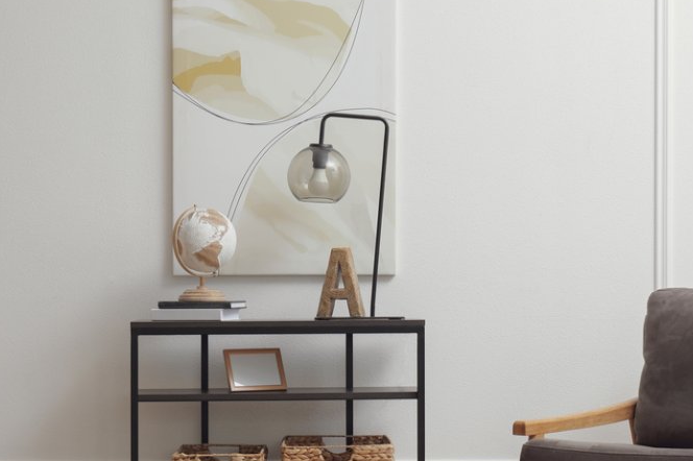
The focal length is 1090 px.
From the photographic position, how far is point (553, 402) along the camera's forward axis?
3495 mm

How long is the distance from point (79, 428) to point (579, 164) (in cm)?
182

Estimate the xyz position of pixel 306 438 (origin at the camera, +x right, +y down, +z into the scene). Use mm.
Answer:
(-124, 639, 3326)

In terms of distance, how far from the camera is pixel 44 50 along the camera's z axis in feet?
11.5

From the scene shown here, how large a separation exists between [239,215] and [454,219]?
0.69 m

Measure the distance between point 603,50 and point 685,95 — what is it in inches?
11.8

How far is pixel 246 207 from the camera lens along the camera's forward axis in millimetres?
3486

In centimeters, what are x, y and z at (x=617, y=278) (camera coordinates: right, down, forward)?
(87, 16, 352)

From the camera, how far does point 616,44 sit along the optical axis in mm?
3546

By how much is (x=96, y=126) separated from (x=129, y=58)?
0.80ft

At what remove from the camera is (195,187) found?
349 cm

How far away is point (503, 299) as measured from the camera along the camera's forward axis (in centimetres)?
351

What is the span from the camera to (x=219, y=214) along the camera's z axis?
3312mm

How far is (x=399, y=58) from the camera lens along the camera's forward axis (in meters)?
3.54

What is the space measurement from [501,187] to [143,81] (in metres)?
1.20

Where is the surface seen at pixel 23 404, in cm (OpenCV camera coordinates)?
(-104, 56, 346)

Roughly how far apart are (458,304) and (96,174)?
4.06 feet

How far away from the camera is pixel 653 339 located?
10.4 feet
